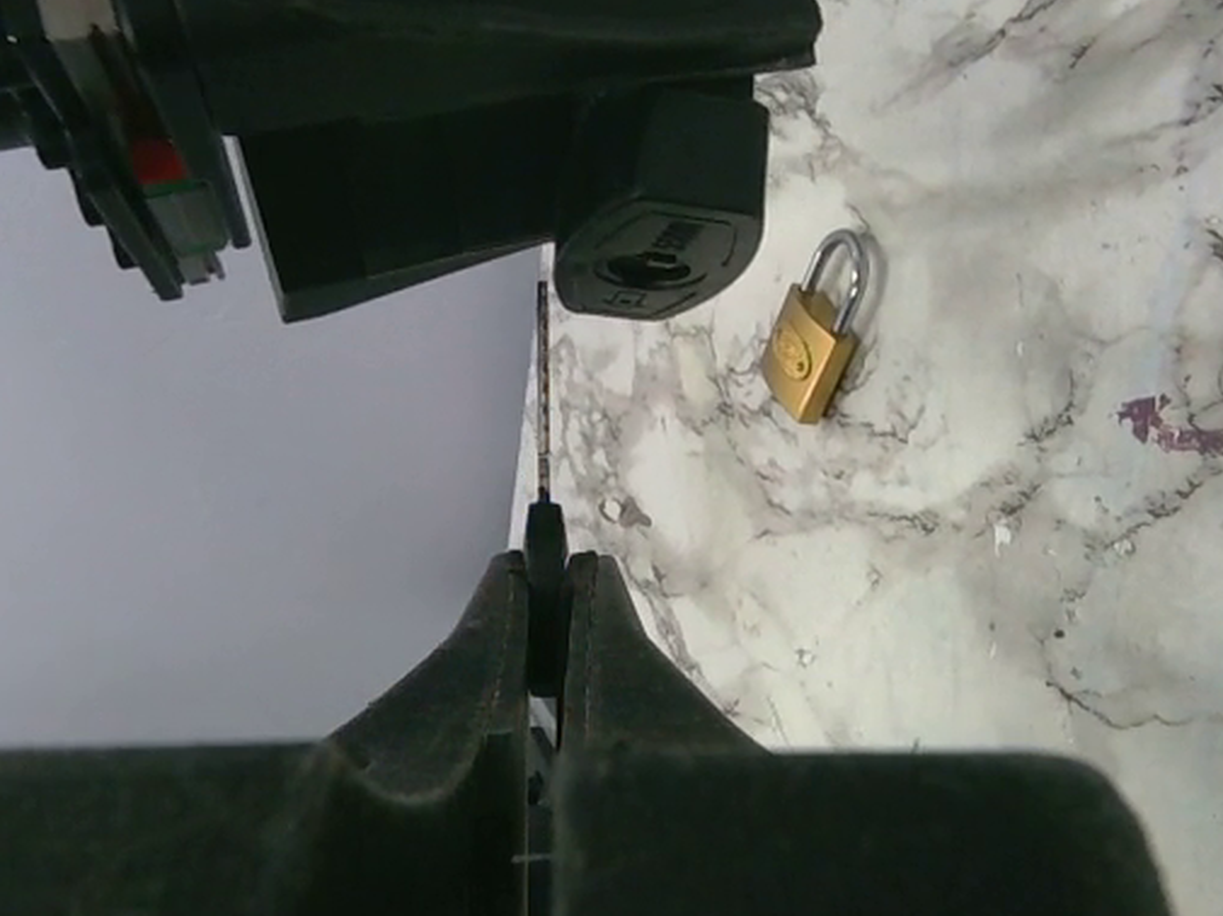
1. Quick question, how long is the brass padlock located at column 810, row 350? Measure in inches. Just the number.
2.3
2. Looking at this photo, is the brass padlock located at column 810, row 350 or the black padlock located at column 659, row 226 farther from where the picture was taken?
brass padlock
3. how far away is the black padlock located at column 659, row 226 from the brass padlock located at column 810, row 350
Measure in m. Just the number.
0.171
